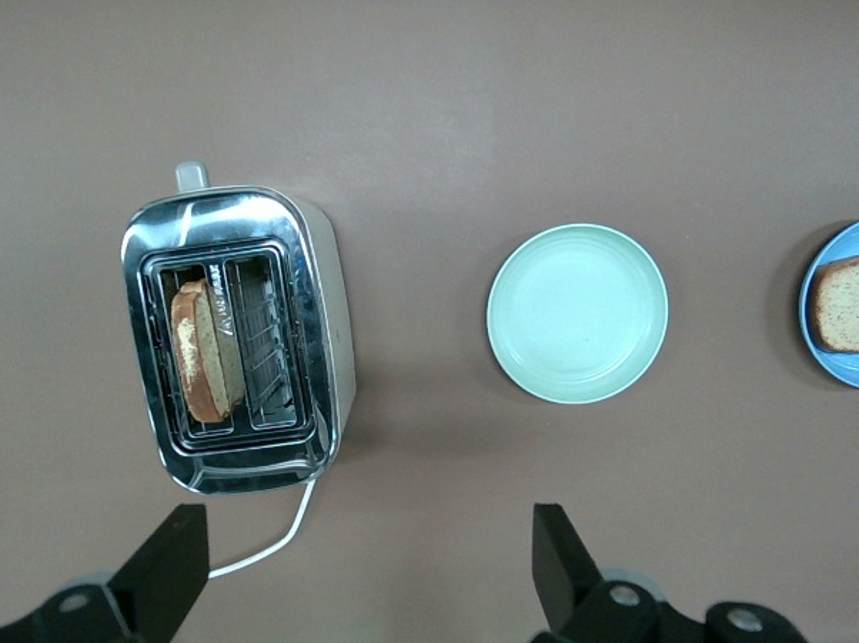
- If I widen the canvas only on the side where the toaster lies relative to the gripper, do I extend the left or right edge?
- left
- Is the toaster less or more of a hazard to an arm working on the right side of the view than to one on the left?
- less
